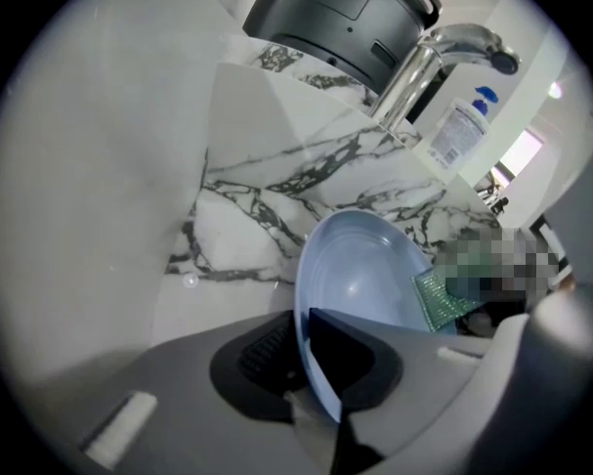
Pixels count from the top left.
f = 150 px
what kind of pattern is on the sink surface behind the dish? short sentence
It has a marble-like pattern of dark veins on white.
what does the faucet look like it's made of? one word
Metal
Now find how far the plate located at [360, 276] is from the point at [214, 311]. Use a full sentence.
The distance separating the point at [214, 311] and the plate located at [360, 276] is roughly 5.6 in.
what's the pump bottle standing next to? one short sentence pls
The pump bottle is next to the faucet.
How far off is the plate located at [360, 276] from whoever took this picture? Use a full sentence.
In this image, the depth of the plate located at [360, 276] is roughly 5.9 in.
Do you think the point at [381, 242] or the point at [338, 268] is closer to the camera? Use a full sentence.
For the point at [381, 242] versus the point at [338, 268], closer to the camera is the point at [338, 268].
